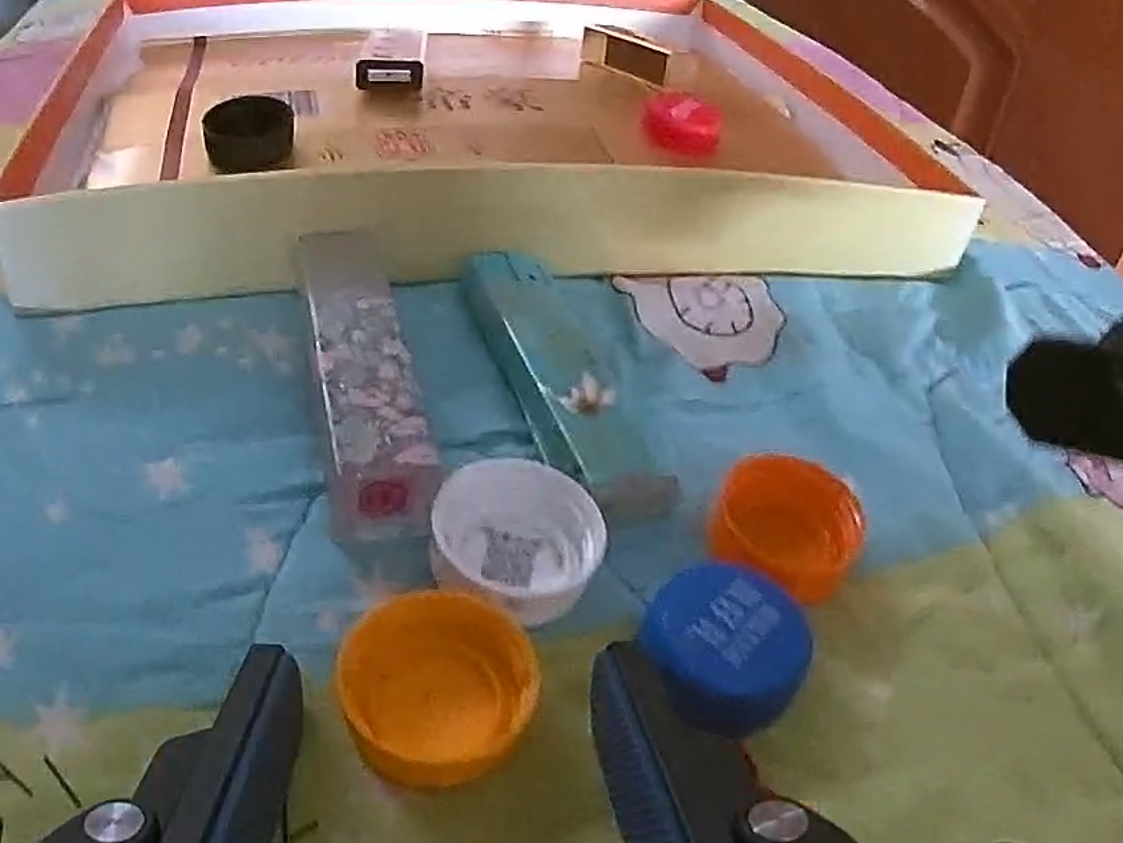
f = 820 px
If y grows downward from the top of the photo, does the upturned orange cap located at (x=437, y=705) have a smaller y than the red cap located at (x=683, y=120)?
A) no
B) yes
A
If the image were rotated a full 360 degrees, which side would the blue cap located at (x=730, y=645) be on, left or right?
A) left
B) right
B
Where would the black cap located at (x=249, y=133) land, top or bottom, once the image is given a quarter-turn clockwise?
A) top
B) bottom
A
